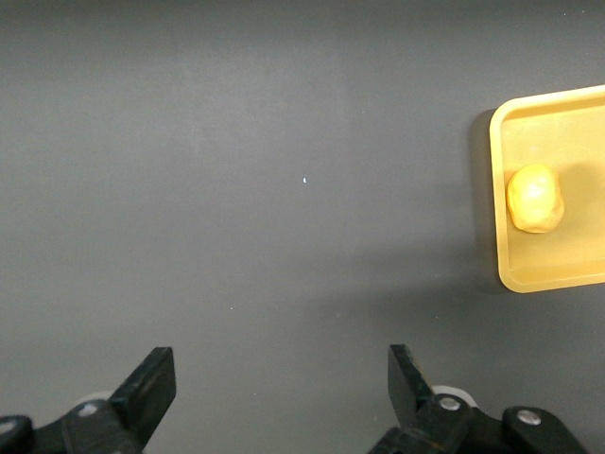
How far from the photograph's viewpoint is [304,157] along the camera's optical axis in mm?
510

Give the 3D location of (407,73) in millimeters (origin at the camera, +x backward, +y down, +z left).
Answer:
(-491, -212, -138)

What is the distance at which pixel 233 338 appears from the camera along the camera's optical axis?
0.55 m

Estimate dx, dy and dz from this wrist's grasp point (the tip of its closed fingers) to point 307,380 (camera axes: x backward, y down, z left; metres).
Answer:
(-0.395, 0.166, -0.014)

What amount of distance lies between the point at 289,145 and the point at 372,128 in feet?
0.38

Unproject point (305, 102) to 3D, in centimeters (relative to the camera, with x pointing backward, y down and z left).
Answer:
(-49.9, -17.5, 0.0)

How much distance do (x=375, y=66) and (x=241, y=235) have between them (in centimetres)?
29.6

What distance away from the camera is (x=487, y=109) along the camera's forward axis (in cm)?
49.5

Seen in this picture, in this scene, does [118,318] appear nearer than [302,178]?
No

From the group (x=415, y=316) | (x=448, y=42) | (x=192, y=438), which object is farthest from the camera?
(x=192, y=438)

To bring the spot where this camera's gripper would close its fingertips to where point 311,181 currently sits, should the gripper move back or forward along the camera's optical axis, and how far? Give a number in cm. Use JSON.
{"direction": "forward", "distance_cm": 35.0}

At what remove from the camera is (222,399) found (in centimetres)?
56.6

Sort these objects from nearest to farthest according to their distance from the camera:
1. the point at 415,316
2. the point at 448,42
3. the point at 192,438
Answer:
the point at 448,42 → the point at 415,316 → the point at 192,438

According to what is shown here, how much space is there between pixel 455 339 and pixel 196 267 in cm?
39.9

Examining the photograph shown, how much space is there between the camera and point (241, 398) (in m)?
0.56

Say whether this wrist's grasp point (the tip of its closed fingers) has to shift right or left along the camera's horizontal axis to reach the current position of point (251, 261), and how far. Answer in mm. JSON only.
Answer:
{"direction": "left", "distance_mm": 67}

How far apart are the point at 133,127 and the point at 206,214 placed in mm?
156

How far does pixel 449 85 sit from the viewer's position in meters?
0.49

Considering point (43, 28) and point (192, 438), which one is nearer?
point (43, 28)

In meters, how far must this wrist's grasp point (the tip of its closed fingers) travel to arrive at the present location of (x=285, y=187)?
0.37

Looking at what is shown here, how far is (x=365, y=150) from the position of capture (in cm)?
50.7

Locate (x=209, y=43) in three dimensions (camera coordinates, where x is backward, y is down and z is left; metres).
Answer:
(-0.490, -0.252, 0.129)

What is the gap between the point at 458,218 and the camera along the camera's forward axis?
1.700ft

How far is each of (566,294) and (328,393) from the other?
382 millimetres

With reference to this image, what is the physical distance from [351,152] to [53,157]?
0.42 m

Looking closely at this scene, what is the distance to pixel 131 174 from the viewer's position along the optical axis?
518 millimetres

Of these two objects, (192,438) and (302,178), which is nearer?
(302,178)
